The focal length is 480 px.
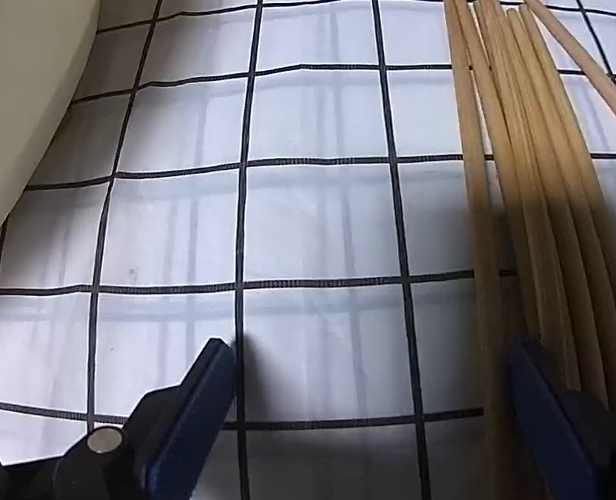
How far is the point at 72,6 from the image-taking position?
136 millimetres

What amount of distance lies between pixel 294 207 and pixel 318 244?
0.014 m

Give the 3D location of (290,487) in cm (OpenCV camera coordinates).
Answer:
(-0.6, 6.2, 11.4)

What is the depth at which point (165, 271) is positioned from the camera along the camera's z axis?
0.139 meters

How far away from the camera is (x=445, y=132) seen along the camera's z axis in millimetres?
147

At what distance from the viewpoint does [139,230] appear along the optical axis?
14.5cm

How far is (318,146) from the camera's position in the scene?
149mm

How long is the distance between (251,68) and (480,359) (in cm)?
12.4

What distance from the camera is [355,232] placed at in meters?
0.138

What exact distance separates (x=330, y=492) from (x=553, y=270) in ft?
0.285

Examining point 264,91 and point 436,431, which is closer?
point 436,431

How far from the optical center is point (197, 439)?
0.304ft

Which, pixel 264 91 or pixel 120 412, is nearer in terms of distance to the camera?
pixel 120 412

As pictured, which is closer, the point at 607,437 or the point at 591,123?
the point at 607,437

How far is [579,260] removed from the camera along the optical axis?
0.124 metres

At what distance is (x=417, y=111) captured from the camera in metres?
0.151

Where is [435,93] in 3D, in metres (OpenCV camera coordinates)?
(0.043, -0.054, 0.153)

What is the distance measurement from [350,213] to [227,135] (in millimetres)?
50

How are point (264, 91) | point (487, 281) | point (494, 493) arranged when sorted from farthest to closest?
point (264, 91) → point (487, 281) → point (494, 493)

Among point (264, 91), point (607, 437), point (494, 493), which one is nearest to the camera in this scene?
point (607, 437)

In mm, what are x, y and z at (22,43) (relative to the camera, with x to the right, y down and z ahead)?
(-85, -58, 112)

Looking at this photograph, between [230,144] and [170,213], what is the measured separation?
0.030 m

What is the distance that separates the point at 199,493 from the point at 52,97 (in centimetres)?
13.1
